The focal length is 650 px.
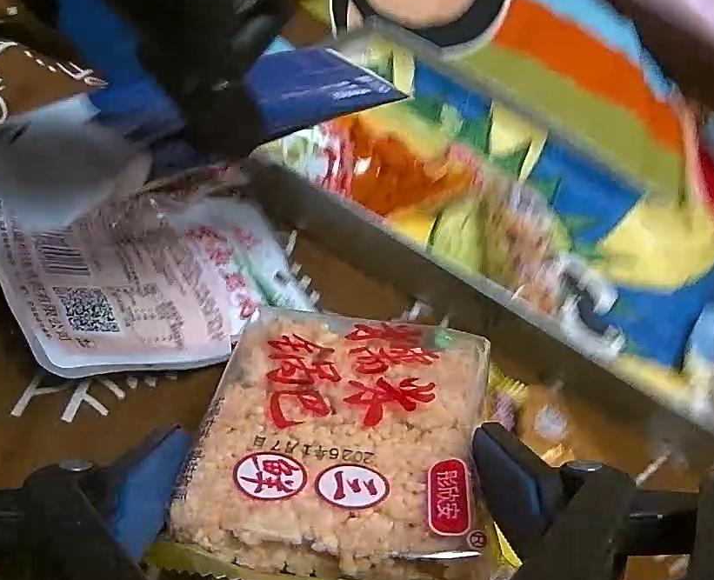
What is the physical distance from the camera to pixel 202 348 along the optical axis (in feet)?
0.748

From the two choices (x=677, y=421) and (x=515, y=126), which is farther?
(x=515, y=126)

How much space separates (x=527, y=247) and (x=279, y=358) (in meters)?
0.240

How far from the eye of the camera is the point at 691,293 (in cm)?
45.4

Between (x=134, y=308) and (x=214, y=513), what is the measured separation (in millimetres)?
119

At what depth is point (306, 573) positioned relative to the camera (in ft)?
0.381

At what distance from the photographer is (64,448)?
170 millimetres

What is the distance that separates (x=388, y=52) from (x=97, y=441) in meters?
0.440

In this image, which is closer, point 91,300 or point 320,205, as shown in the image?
point 91,300

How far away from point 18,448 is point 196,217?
148mm

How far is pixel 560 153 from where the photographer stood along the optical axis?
519 millimetres

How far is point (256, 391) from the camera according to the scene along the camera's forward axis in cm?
14.8

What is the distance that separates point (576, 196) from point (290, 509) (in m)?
0.446

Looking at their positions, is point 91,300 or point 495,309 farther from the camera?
point 495,309

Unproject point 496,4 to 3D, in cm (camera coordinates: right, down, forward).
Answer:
(14.0, -28.2, 59.3)

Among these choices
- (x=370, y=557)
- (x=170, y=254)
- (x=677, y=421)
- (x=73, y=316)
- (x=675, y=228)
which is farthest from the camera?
(x=675, y=228)

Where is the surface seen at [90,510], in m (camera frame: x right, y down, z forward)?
(-0.036, 0.030, 0.079)

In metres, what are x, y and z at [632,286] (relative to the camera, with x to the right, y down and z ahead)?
(0.203, -0.002, 0.449)

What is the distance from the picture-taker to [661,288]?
0.461 m

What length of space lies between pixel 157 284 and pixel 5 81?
127 mm

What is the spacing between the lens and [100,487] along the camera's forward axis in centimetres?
9.6

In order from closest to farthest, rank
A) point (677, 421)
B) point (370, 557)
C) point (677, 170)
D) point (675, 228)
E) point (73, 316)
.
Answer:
point (370, 557) < point (73, 316) < point (677, 421) < point (675, 228) < point (677, 170)

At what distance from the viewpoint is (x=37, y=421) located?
0.558 ft
